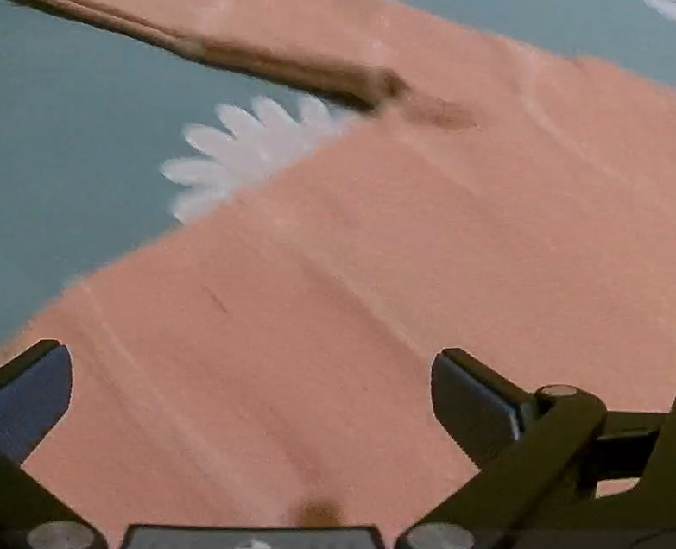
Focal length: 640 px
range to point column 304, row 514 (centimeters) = 18.0
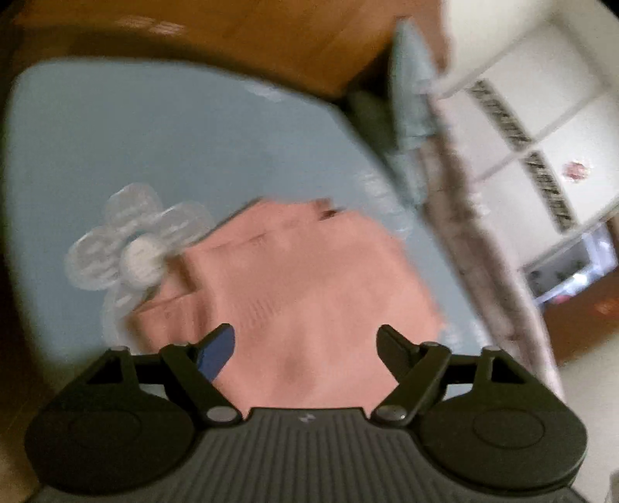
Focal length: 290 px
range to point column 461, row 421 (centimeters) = 5.4
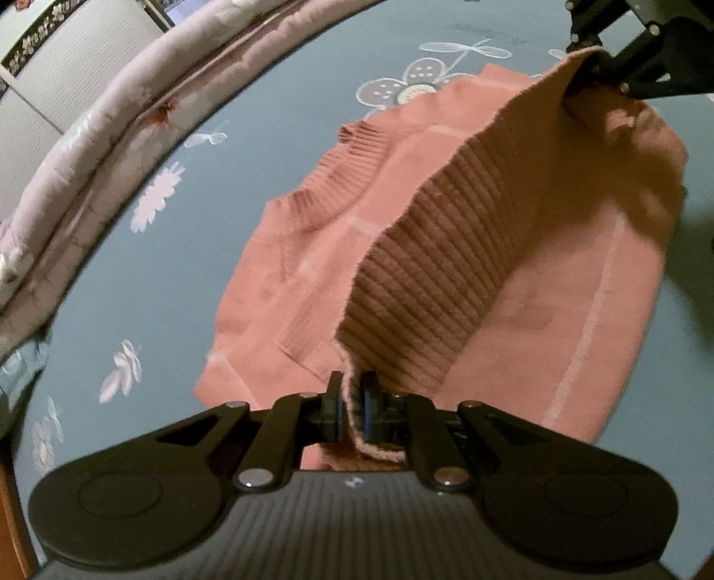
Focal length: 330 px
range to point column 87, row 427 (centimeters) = 37.3
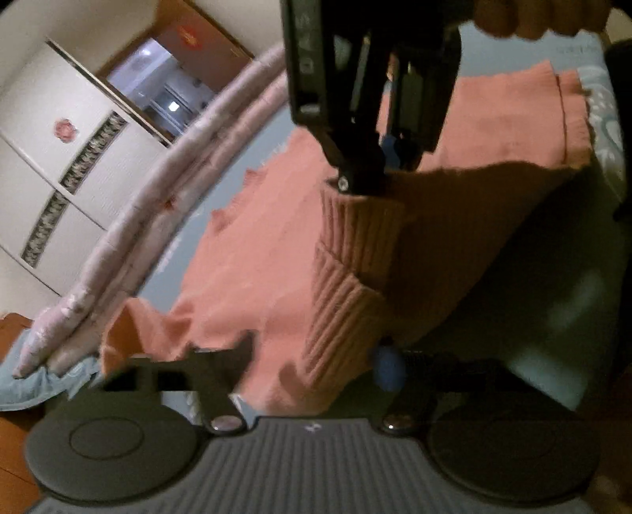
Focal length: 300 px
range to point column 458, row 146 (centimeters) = 22.1
